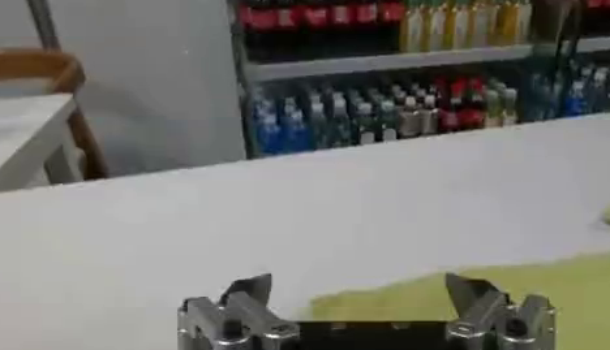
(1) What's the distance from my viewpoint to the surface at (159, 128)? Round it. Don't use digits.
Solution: one hundred eighty-one centimetres
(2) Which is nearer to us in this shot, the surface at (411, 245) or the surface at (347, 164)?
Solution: the surface at (411, 245)
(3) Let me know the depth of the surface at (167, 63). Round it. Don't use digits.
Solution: one hundred sixty-nine centimetres
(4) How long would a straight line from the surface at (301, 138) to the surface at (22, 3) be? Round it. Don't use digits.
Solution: one hundred ten centimetres
